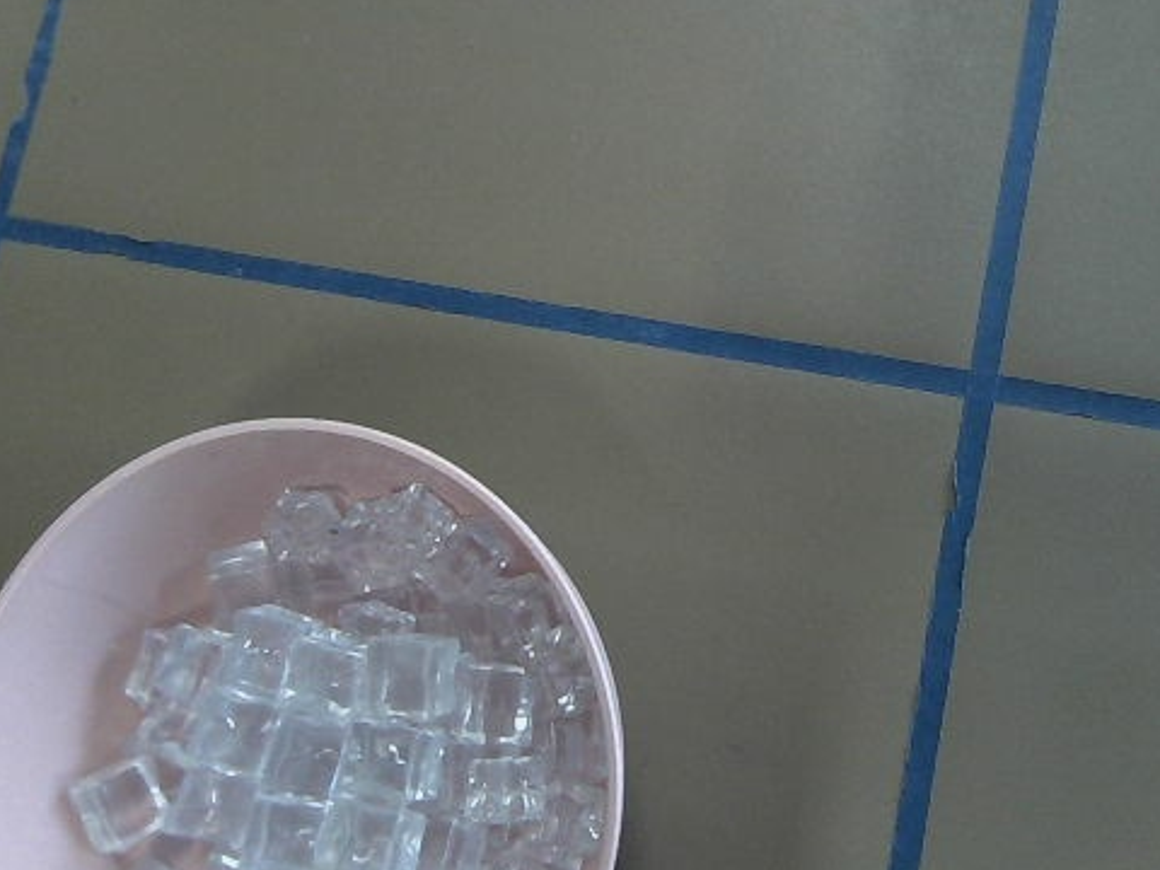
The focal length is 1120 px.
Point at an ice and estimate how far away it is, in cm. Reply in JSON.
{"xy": [122, 801], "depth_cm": 35.8}
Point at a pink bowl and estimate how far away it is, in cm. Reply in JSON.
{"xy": [39, 714], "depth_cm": 35.1}
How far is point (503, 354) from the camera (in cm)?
42.3
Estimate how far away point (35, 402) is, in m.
0.45
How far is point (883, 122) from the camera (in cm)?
41.9
